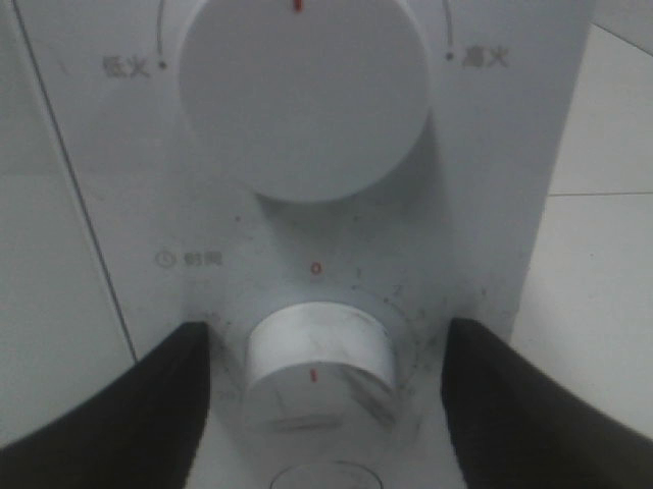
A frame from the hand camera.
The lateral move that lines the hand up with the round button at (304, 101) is 0.4 centimetres left.
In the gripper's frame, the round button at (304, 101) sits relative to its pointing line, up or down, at 6.3 centimetres up.
